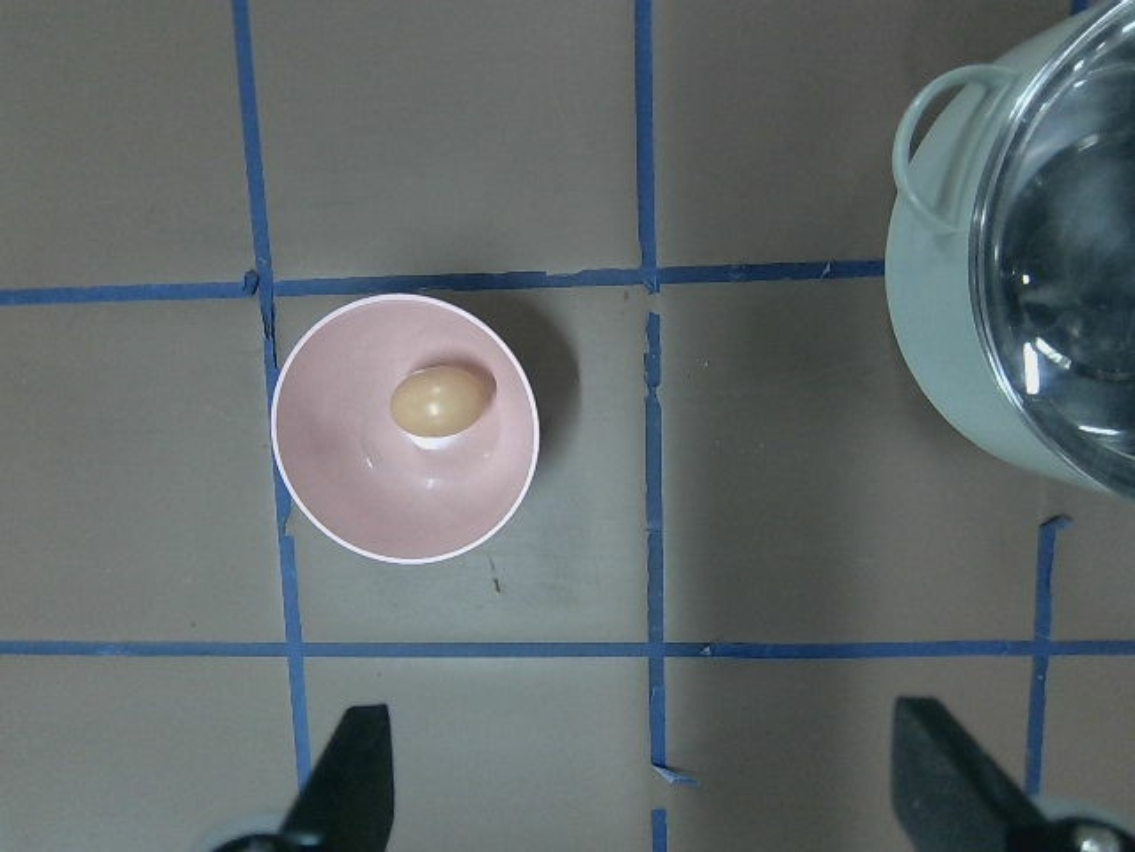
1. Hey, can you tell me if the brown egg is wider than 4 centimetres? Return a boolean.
true
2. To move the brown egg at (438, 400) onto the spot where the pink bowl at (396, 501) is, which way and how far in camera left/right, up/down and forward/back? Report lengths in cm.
3.0 centimetres left, then 6.1 centimetres down, then 2.5 centimetres forward
